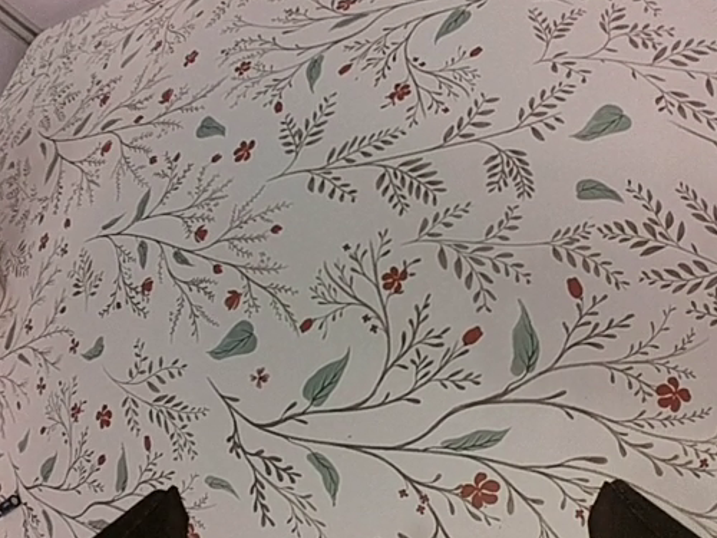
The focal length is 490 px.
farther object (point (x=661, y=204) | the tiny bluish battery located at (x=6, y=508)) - The tiny bluish battery located at (x=6, y=508).
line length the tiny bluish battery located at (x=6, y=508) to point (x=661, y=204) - 50.6 cm.
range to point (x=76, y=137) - 42.3 cm.
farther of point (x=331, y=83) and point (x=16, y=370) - Point (x=16, y=370).
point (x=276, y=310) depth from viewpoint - 25.9 cm.
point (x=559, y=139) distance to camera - 22.3 cm.
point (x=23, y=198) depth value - 43.8 cm.
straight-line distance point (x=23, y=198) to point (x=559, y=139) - 50.7 cm.
